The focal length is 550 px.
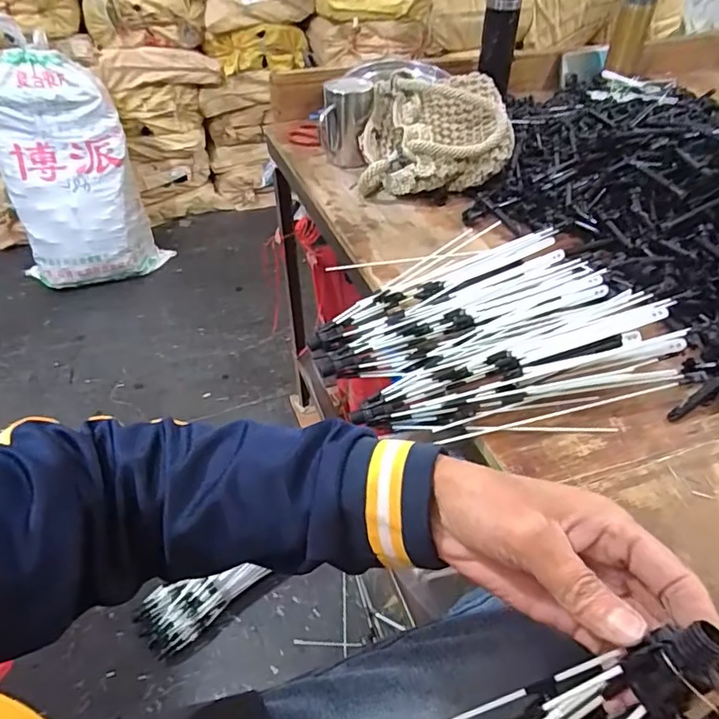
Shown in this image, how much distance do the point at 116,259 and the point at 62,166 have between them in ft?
1.01

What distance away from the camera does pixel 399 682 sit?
40.9cm

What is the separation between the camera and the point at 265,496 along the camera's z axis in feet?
1.05

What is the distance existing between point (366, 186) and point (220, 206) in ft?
5.18

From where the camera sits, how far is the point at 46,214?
1702 millimetres

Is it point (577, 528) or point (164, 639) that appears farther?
point (164, 639)

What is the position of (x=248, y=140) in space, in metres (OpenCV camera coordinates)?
(-0.426, -0.844, 2.107)

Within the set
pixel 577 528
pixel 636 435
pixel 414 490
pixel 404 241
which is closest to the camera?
pixel 577 528

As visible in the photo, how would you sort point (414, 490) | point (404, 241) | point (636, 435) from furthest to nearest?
point (404, 241) > point (636, 435) > point (414, 490)

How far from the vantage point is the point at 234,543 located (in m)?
0.33

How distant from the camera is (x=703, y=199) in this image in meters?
0.64

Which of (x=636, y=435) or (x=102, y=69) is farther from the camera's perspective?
(x=102, y=69)

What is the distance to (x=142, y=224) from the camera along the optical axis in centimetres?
183.5

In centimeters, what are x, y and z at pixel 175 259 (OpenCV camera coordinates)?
(-66.8, -36.1, 197.8)

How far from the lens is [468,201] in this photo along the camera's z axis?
0.78 metres

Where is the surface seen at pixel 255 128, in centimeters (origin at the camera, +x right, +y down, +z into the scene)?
(-39.5, -87.9, 208.3)

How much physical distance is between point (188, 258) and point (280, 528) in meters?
1.82

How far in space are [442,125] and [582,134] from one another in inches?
8.68

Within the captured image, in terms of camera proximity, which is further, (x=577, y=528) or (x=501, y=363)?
(x=501, y=363)

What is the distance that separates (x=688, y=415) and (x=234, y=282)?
1597 mm

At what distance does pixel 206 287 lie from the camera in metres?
1.85

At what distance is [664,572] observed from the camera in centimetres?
23.8

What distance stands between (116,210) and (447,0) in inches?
49.56
